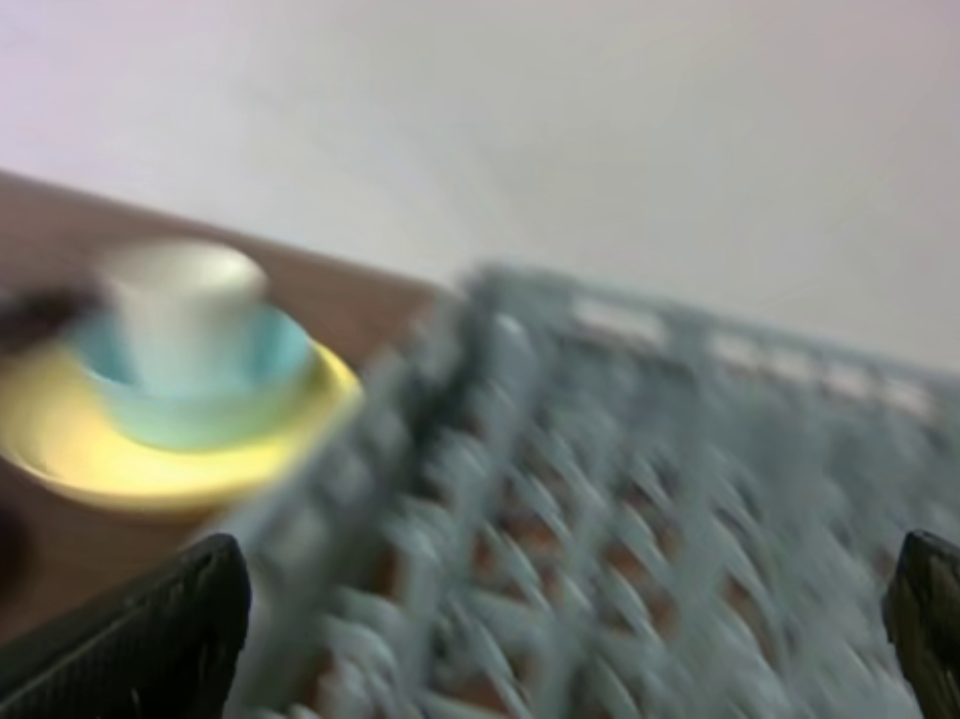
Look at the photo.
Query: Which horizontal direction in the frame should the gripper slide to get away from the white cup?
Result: Right.
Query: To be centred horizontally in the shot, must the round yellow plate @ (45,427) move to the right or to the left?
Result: Right.
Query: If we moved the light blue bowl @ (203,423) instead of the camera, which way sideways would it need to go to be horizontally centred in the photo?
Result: Right.
